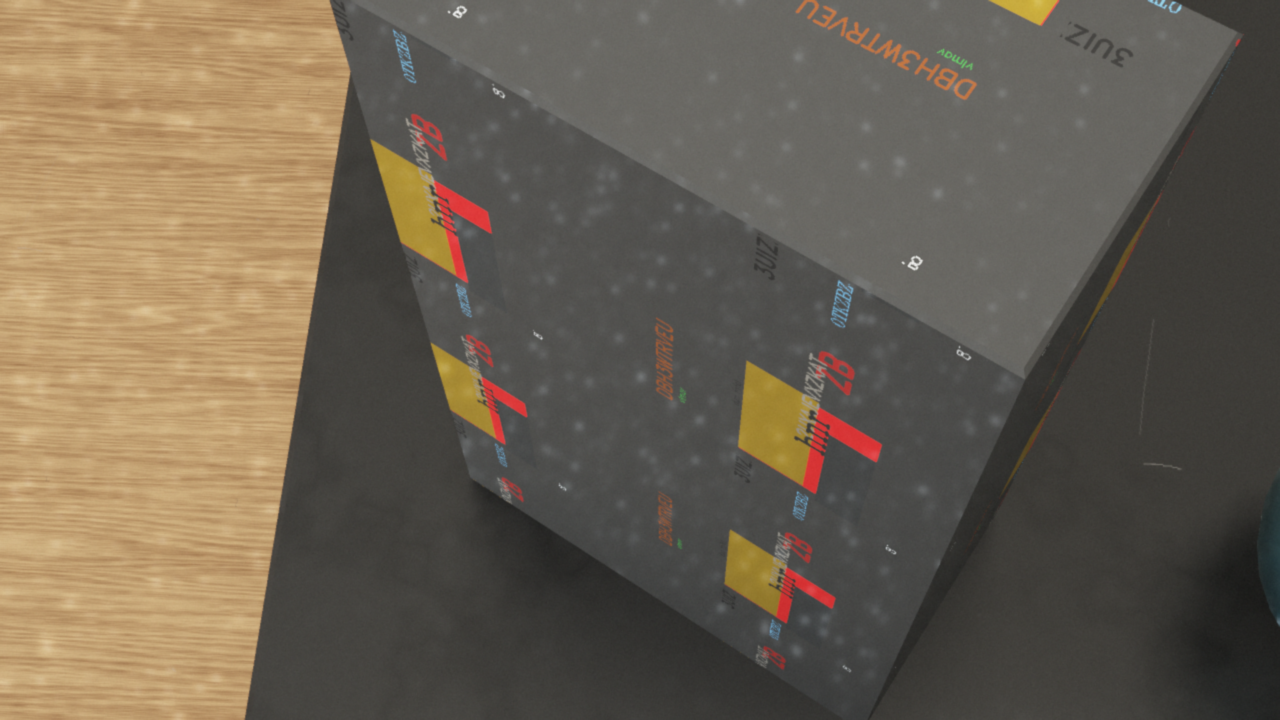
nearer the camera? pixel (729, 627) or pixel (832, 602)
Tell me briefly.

Pixel (832, 602) is closer to the camera.

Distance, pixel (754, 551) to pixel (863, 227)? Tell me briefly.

Estimated: 10.8 cm.

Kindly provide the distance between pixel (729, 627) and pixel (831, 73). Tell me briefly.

Best guess: 16.2 cm.

